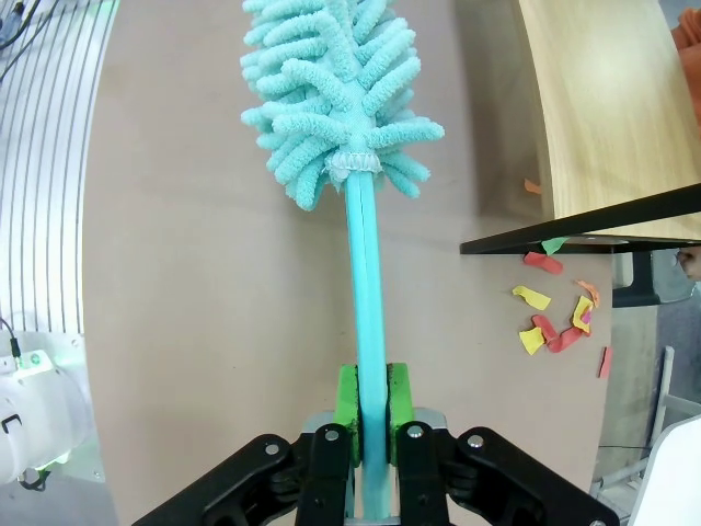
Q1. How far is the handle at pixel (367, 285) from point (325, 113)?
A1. about 5.8 cm

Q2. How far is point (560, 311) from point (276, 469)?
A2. about 39.1 cm

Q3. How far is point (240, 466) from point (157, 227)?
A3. about 32.7 cm

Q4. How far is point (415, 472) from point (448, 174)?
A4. about 34.2 cm

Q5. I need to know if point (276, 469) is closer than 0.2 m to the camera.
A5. yes

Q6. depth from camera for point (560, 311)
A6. about 39.3 cm

